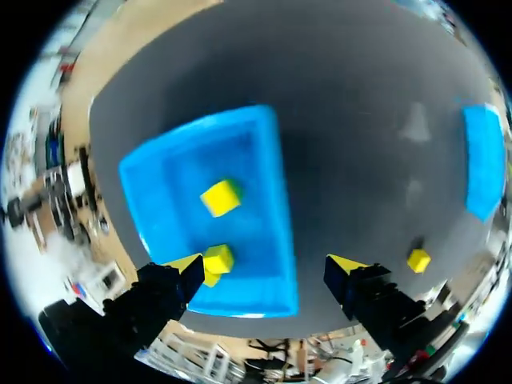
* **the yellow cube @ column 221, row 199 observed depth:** 17.5 cm
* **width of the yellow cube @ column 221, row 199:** 3.8 cm
